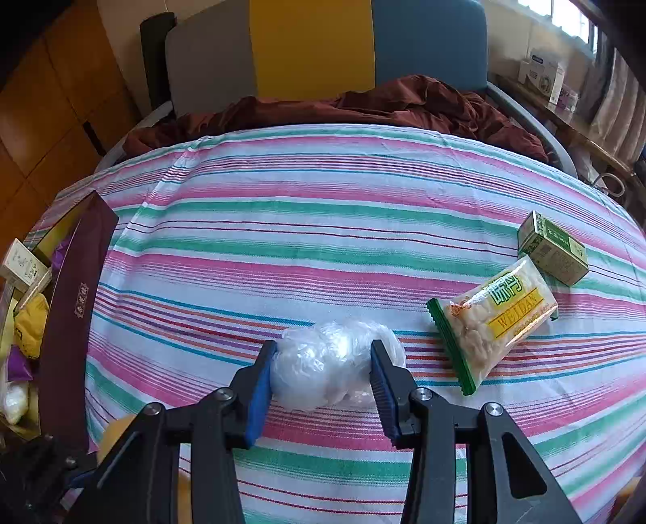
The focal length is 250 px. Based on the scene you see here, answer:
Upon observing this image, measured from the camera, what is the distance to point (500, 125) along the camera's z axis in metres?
0.336

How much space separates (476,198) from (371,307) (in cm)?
15.4

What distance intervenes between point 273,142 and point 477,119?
42.8cm

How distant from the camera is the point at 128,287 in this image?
17.6 centimetres

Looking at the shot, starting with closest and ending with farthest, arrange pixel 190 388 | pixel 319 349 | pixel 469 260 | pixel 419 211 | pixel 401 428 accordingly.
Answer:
pixel 401 428, pixel 319 349, pixel 190 388, pixel 469 260, pixel 419 211

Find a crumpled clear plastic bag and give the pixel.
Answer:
(326,371)

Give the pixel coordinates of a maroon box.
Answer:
[76, 306]

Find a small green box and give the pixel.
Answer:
(552,250)

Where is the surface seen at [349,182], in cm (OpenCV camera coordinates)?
(2.5, -9.0, 20.9)

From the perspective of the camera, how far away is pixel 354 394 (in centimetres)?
11.0

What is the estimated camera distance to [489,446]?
4.7 cm

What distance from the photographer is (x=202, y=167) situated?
0.251 m

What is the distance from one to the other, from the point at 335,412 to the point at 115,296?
21.8cm

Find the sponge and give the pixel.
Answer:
(117, 435)

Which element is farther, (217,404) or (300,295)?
(300,295)

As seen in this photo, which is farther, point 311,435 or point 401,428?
point 311,435

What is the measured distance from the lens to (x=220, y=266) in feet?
0.573

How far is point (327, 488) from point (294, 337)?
88 mm

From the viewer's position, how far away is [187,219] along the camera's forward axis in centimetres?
20.5

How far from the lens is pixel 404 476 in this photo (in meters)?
0.098

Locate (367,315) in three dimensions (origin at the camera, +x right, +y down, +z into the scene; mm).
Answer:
(28, 20, 149)

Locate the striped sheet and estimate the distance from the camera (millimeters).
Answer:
(323, 222), 187 millimeters

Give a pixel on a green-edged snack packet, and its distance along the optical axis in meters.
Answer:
(492,319), 0.118 meters
